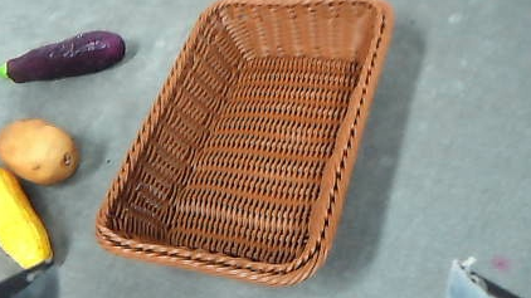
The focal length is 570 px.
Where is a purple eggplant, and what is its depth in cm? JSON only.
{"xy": [89, 52], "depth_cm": 62.1}
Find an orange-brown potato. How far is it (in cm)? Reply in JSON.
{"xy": [34, 149], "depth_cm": 53.1}
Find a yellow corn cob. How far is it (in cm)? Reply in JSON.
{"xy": [0, 200], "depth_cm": 52.5}
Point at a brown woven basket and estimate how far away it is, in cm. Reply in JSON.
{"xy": [229, 184], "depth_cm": 49.8}
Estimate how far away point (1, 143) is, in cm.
54.9
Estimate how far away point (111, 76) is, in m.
0.64
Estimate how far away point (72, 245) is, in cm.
52.1
